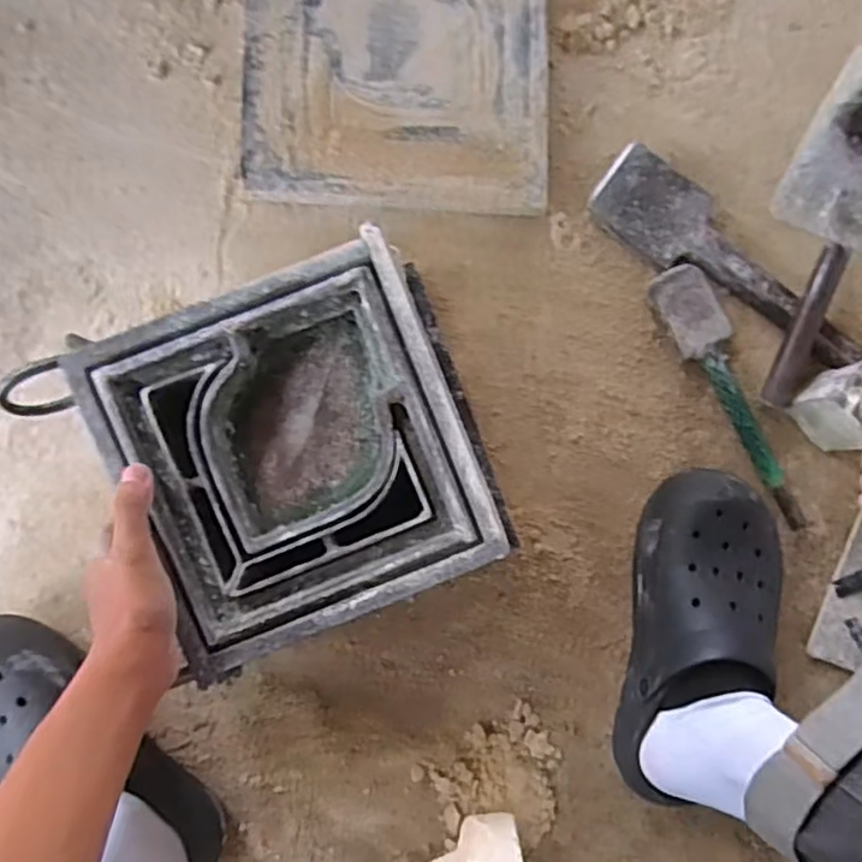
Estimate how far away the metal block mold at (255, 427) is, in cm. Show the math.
Edge pixels: (7, 412), (390, 246)
Physical span ≈ 28.3 cm
Span in the image = sqrt((390 - 7)^2 + (412 - 246)^2) = 417 px
Focal length ≈ 720 px
Depth = focal length * physical span / span in the image = 720 * 28.3 / 417 = 48.9 cm
